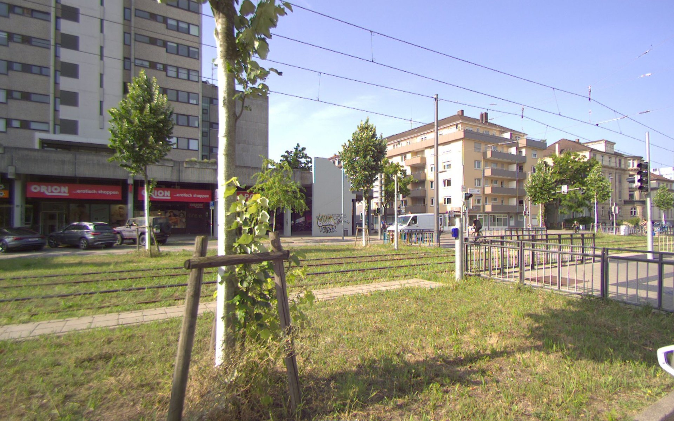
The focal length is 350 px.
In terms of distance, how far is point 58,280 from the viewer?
767 cm

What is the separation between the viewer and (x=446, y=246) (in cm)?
1691

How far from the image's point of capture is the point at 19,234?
20.1 meters

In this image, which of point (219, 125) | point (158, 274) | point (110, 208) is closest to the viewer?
point (219, 125)

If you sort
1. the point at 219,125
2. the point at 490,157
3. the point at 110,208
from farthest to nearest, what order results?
1. the point at 490,157
2. the point at 110,208
3. the point at 219,125

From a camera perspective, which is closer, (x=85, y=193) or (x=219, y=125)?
(x=219, y=125)

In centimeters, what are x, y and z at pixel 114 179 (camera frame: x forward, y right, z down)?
(3366, -2190, -313)

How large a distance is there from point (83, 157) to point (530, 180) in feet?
114

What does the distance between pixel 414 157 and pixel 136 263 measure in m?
55.0

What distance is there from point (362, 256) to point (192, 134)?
37.2 m

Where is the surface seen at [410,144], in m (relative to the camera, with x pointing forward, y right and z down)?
(63.02, 12.95, -12.06)

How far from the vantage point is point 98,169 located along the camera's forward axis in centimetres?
2715

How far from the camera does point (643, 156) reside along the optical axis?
42.3 feet

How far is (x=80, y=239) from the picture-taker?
22020 millimetres

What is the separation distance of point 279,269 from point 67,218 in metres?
32.1

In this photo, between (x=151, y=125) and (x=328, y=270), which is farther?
(x=151, y=125)

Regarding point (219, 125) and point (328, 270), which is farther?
point (328, 270)

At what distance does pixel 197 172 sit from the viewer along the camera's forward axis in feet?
101

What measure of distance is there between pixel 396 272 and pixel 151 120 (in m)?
10.5

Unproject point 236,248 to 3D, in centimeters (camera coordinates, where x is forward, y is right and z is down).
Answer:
(244, -73, 24)

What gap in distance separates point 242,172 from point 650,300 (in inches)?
1234

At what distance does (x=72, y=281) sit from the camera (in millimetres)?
7803

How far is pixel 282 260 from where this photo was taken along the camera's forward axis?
1158 centimetres
